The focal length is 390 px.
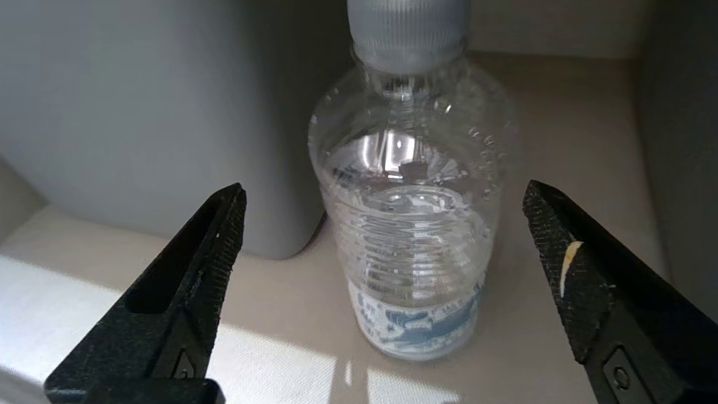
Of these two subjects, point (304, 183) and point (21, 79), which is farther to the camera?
point (304, 183)

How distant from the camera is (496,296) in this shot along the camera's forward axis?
23.5 centimetres

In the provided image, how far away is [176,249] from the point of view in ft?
0.278

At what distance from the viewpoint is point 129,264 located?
27.2cm

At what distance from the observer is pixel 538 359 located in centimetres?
20.8

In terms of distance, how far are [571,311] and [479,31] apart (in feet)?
1.329

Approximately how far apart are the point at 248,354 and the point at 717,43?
30.8cm

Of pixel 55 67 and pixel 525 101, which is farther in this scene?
pixel 525 101

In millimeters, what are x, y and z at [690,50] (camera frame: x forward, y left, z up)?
(234, -202, 92)

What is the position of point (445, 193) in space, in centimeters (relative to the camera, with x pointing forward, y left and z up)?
(11.7, -2.6, 0.3)

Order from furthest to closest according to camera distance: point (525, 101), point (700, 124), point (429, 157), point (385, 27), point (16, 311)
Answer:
1. point (525, 101)
2. point (16, 311)
3. point (700, 124)
4. point (429, 157)
5. point (385, 27)

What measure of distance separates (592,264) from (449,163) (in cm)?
4.5

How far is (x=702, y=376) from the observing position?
0.193ft

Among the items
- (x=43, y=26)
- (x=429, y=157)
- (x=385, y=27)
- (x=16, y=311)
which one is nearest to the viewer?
(x=385, y=27)

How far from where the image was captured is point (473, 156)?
112 millimetres

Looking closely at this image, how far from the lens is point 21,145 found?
215 mm

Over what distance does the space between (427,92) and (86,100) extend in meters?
0.155

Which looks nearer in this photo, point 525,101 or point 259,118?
point 259,118

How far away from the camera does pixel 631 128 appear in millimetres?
326

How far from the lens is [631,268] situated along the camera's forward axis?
8.0 centimetres

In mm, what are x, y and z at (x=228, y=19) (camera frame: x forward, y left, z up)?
(147, 51, 71)

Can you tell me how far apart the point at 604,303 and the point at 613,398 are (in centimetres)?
1.8

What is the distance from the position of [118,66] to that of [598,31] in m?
0.430
